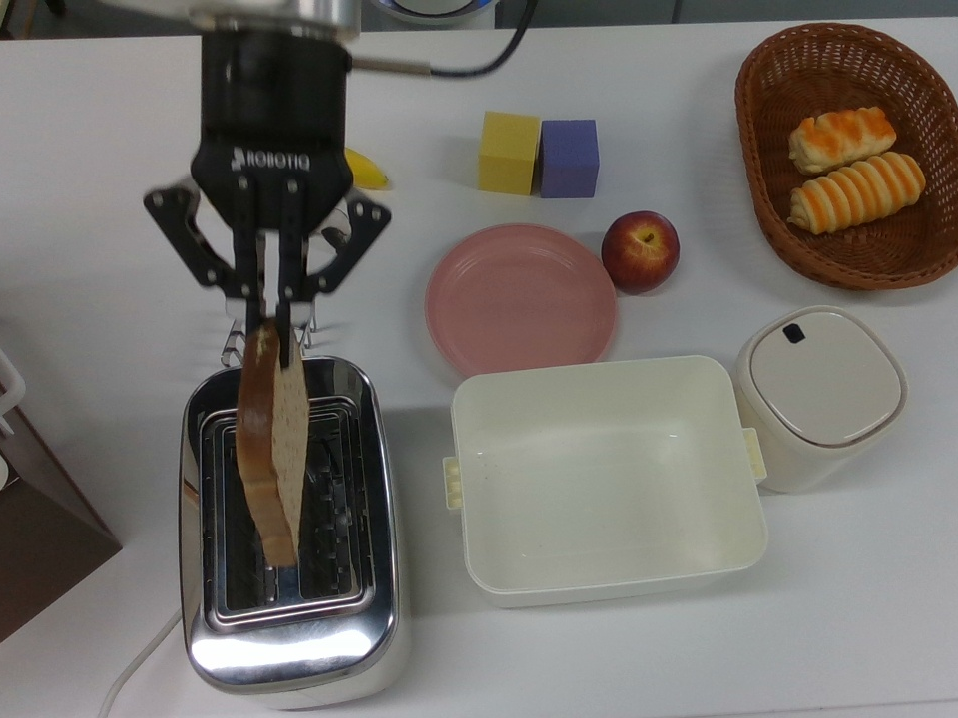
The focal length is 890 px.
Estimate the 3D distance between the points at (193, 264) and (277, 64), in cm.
11.5
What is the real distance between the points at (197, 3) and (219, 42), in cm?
2.2
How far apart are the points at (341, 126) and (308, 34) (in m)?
0.047
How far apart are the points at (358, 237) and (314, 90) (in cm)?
7.8
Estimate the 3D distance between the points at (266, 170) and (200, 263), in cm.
6.1
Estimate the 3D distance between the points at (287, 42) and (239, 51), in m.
0.024
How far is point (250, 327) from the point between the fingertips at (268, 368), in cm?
2.8
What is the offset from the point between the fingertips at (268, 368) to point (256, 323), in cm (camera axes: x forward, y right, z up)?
-1.3, -0.3, 2.5
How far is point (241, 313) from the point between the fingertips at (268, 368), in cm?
3.5
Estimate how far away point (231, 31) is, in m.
0.456
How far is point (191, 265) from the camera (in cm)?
47.3
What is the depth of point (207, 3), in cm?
43.6
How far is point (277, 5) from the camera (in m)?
0.428
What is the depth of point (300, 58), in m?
0.441
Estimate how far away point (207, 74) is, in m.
0.450
